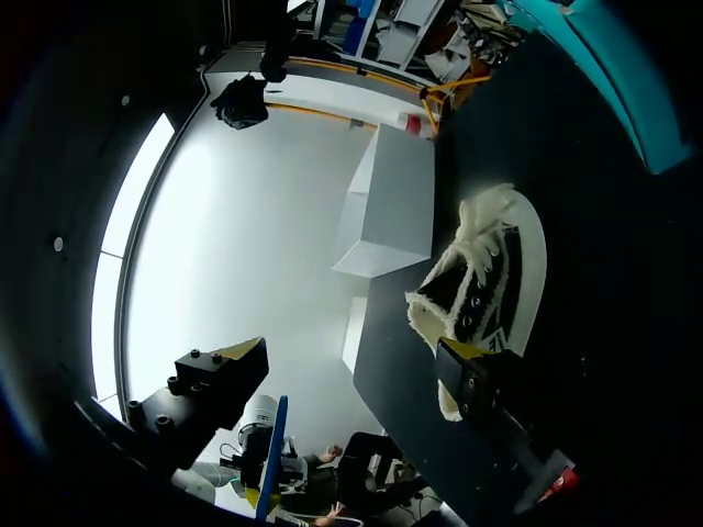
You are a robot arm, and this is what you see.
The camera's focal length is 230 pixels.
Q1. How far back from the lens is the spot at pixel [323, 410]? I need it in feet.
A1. 4.8 ft

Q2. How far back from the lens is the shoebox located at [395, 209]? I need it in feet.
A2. 1.4 ft

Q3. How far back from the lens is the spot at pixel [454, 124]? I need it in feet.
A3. 1.3 ft

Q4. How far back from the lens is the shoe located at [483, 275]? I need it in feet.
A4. 0.6 ft

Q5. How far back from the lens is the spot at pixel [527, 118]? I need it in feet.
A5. 0.6 ft

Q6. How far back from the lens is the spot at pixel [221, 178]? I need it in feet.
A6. 5.1 ft

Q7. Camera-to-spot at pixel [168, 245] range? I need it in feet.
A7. 4.5 ft

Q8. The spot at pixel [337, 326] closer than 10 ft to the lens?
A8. yes

